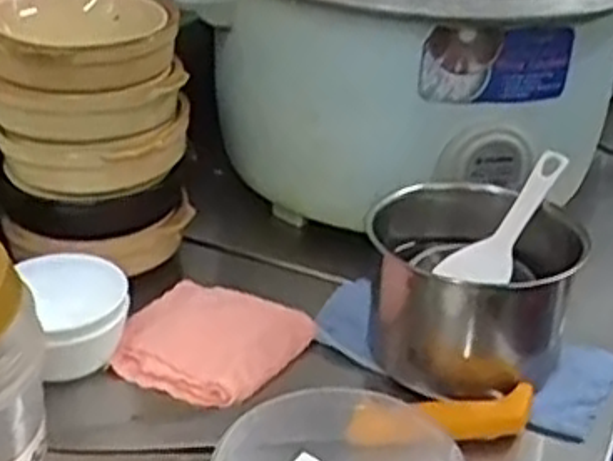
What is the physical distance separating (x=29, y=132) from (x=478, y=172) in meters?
0.394

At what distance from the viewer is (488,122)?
0.891 m

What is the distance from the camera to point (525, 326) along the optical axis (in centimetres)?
78.8

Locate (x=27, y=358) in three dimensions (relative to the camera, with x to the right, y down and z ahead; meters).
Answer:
(-0.166, 0.076, 0.588)

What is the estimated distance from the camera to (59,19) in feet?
2.822

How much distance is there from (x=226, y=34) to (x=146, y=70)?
170 millimetres

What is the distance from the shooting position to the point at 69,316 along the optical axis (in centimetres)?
79.4

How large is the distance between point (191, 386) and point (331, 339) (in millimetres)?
131

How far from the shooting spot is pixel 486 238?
0.822 metres

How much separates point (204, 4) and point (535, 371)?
47.1cm

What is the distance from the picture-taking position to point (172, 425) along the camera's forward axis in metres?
0.736

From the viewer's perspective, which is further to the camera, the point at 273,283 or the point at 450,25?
the point at 273,283

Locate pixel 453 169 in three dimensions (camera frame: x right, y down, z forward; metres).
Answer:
(0.131, -0.054, 0.857)

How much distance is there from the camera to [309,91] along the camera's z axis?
0.901m

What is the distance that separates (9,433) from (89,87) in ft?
0.997

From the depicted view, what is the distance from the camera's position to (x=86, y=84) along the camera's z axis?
2.541 ft

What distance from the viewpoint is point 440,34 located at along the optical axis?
79.9 centimetres

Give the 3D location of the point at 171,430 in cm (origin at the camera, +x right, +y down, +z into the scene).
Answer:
(-10.1, 14.9, 73.5)

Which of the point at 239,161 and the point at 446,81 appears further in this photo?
the point at 239,161

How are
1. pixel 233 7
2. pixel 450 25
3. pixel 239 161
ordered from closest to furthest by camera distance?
pixel 450 25 < pixel 233 7 < pixel 239 161

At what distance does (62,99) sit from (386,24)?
0.895 ft

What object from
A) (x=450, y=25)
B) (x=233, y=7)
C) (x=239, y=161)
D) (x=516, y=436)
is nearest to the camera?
(x=516, y=436)

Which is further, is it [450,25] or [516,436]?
[450,25]
